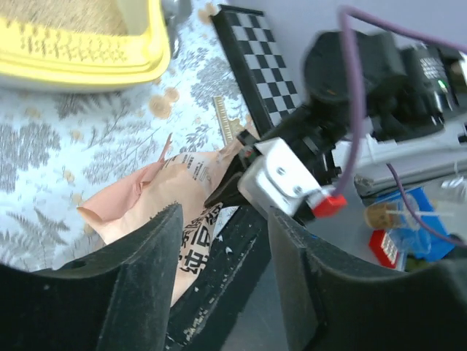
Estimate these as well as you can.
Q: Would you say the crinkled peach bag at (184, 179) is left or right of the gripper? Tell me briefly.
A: The answer is left.
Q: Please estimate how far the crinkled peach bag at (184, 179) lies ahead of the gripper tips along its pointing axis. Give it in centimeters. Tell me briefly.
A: 14.9 cm forward.
